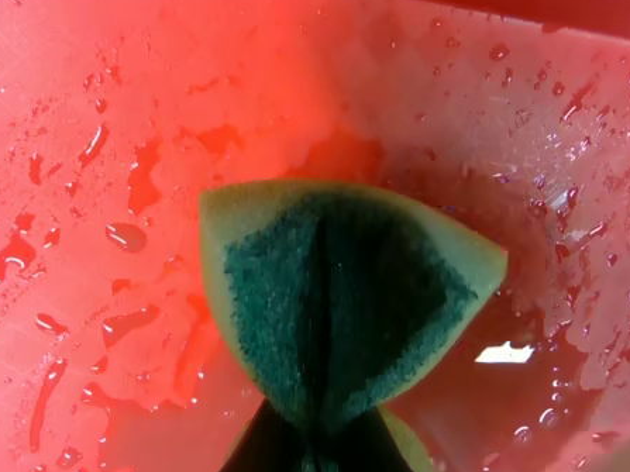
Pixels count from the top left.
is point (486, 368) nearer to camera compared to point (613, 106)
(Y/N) N
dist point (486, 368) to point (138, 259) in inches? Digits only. 5.9
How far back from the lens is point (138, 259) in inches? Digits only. 5.6
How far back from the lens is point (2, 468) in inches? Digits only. 6.2
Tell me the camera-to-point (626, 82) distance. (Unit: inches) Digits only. 6.3
